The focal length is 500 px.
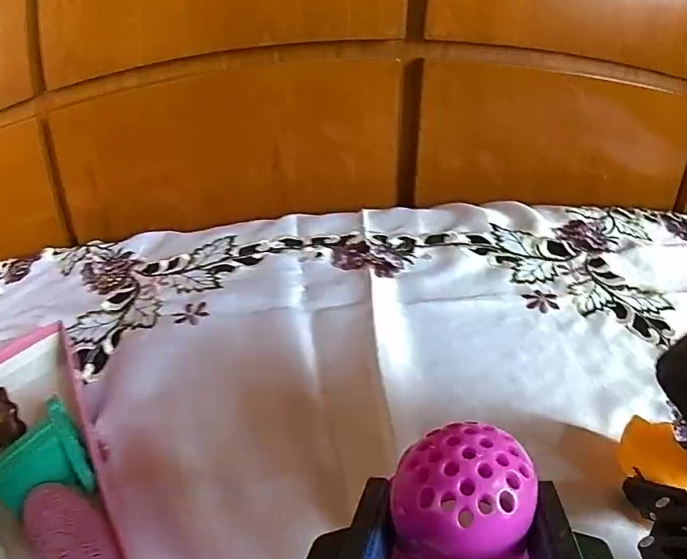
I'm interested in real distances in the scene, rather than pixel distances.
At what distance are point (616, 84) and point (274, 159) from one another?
15.03 inches

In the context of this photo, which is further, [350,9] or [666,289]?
[350,9]

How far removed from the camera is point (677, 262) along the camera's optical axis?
397 millimetres

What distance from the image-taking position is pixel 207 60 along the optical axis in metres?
0.432

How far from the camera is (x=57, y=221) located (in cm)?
49.0

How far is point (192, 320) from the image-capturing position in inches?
13.38

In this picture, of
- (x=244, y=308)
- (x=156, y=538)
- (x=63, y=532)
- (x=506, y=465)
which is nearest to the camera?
(x=506, y=465)

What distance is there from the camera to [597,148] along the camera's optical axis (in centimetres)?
51.3

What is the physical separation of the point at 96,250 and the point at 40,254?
0.074m

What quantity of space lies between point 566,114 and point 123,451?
1.702ft

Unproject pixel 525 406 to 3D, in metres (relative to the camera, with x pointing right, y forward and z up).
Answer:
(0.105, 0.265, -0.073)

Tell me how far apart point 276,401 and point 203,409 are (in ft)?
0.142

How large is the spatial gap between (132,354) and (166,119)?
0.254 meters

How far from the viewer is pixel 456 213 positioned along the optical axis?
0.469 metres

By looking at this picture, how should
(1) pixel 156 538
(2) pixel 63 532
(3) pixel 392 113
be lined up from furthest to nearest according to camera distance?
(3) pixel 392 113, (1) pixel 156 538, (2) pixel 63 532

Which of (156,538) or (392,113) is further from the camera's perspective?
(392,113)

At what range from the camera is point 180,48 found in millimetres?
421

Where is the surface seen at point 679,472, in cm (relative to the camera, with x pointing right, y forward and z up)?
(16.2, 18.7, -9.1)

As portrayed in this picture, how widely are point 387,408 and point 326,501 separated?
68 mm

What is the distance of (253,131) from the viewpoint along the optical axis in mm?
477

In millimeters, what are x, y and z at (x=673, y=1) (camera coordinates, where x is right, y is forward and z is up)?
(345, 413, 346)

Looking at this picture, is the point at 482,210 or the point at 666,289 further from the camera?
the point at 482,210

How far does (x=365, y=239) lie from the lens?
424 millimetres
